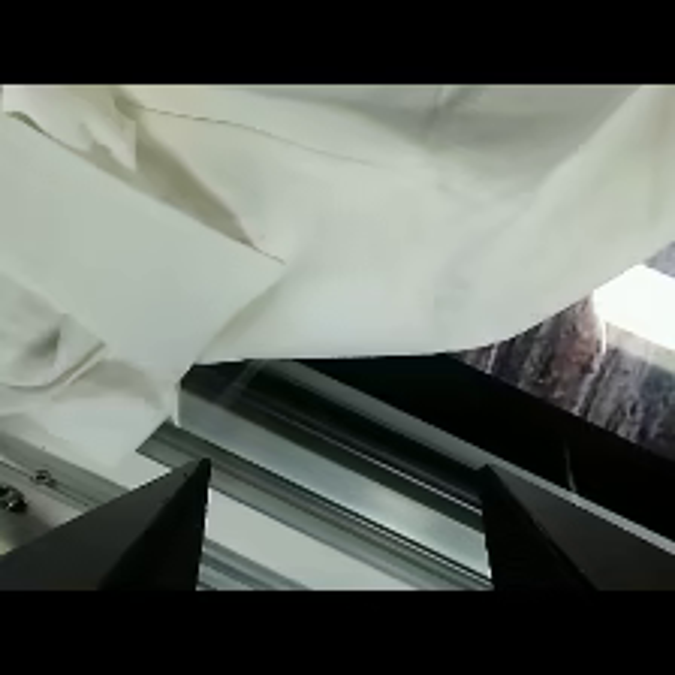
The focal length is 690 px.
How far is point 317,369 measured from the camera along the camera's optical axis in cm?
30.4

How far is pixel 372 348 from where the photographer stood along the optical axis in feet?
0.922

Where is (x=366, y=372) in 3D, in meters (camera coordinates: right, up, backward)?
(0.029, 0.001, -0.301)

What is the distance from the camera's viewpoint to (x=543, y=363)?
0.275 meters

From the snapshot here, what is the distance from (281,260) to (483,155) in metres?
0.086

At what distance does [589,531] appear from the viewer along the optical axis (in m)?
0.131

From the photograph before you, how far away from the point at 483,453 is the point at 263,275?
0.123 metres

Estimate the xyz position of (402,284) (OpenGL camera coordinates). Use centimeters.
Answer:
(3.9, 3.4, -26.0)

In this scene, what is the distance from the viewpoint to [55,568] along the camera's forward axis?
11.1 cm

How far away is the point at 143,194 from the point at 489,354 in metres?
0.152

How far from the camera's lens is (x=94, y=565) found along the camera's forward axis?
0.118m

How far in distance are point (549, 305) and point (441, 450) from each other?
8.2 centimetres

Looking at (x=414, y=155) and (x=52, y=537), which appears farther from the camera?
(x=414, y=155)

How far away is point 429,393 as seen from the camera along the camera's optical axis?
29.7cm

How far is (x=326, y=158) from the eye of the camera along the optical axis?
0.810ft

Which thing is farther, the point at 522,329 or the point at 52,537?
the point at 522,329

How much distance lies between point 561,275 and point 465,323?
0.039 m

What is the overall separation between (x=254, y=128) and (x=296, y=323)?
0.079 metres

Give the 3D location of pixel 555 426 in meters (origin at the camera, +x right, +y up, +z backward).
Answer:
(0.106, -0.021, -0.287)

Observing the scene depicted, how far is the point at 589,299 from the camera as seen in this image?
256 mm

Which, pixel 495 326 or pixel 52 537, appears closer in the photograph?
pixel 52 537
